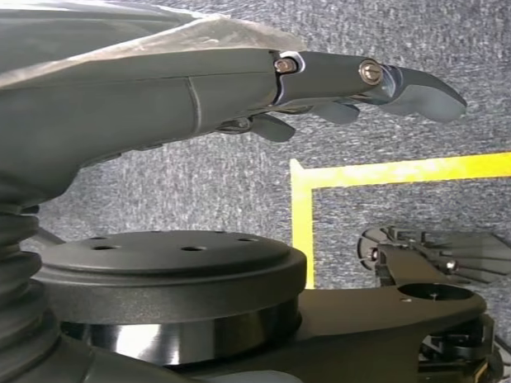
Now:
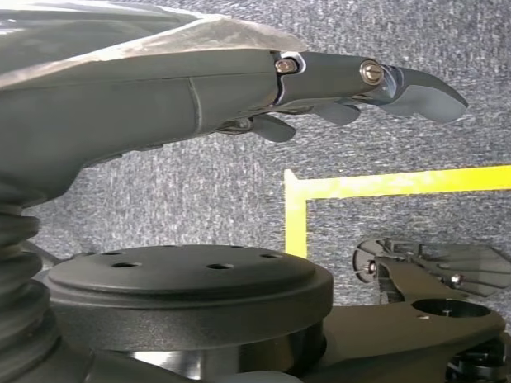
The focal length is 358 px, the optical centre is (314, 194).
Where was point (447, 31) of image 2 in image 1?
[449, 16]
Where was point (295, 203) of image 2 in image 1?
[301, 192]
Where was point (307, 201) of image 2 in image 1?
[313, 190]
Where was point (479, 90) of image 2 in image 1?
[482, 76]
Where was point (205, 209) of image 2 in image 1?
[215, 198]
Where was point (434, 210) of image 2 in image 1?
[437, 198]
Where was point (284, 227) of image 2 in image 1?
[290, 216]
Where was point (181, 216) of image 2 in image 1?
[191, 206]
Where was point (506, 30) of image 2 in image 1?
[510, 14]
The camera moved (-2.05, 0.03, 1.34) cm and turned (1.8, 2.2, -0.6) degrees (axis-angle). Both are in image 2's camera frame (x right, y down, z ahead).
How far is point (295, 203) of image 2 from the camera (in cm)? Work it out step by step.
Match in image 1: (301, 192)
Lens distortion: small
Without the rotation = (301, 192) rotated by (-1.8, -2.2, 0.6) degrees = (287, 203)
Parallax in x = 287 - 295 = -8 px, too small to triangulate
Depth by eye ≈ 79.5 cm
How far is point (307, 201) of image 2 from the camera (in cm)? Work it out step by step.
Match in image 1: (313, 190)
Lens distortion: small
Without the rotation = (313, 190) rotated by (-1.8, -2.2, 0.6) degrees = (299, 201)
Parallax in x = 299 - 307 = -8 px, too small to triangulate
Depth by eye ≈ 79.2 cm
